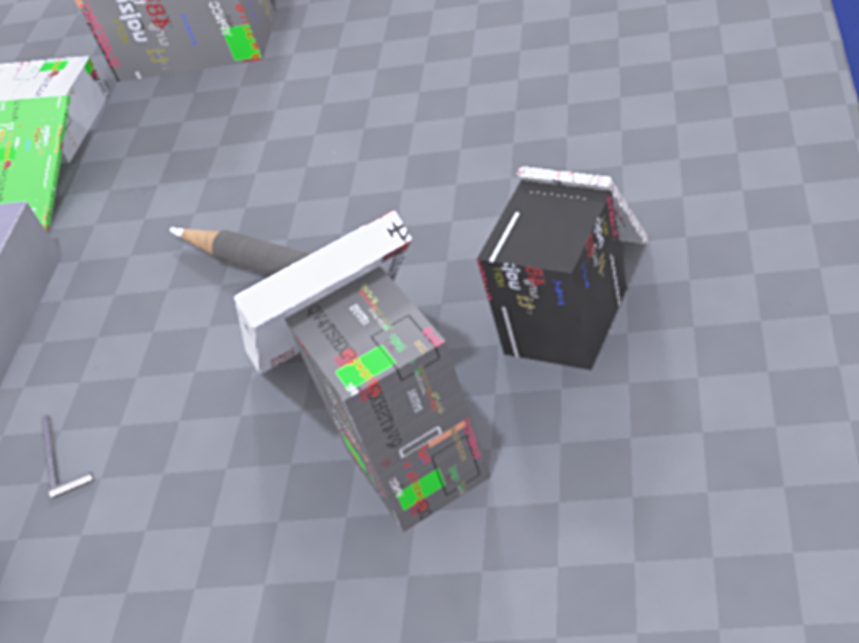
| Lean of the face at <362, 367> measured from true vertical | 90 degrees |
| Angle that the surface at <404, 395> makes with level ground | 90 degrees |
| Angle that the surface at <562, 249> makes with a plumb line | 90 degrees |
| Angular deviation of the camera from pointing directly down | 46 degrees |
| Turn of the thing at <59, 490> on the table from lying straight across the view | 71 degrees |
